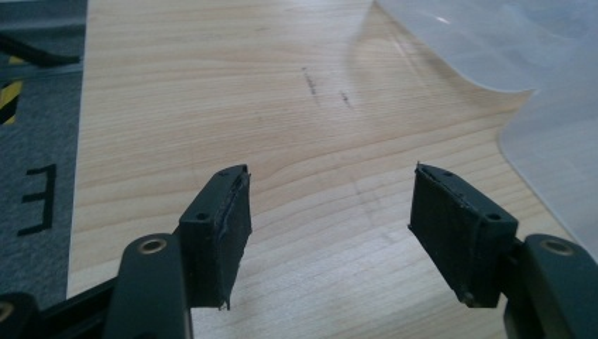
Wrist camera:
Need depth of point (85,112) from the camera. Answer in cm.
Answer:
Maybe 18.6 cm.
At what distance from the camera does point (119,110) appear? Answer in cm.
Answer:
Close to 18.9 cm.
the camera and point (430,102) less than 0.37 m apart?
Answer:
yes
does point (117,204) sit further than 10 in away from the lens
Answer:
no
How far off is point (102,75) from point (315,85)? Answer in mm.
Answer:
Roughly 145 mm.
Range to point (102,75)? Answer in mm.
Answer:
204 mm or so.
